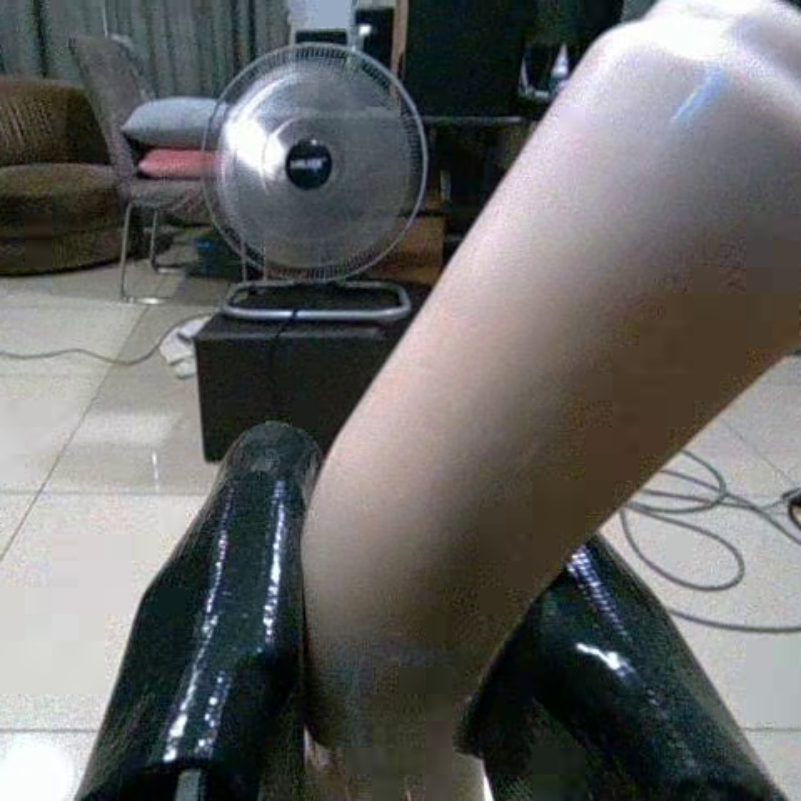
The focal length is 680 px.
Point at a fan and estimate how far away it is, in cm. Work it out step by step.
Position in the image: (312, 141)
Endpoints: (204, 181), (424, 181)
Size in pixels = 424 − 204 = 220 px
Actual size ≈ 40.6 cm
Distance = focal length × actual size / size in pixels = 680 × 40.6 / 220 = 125.5 cm
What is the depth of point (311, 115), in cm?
119.3
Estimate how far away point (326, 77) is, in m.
1.171
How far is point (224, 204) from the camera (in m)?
1.241
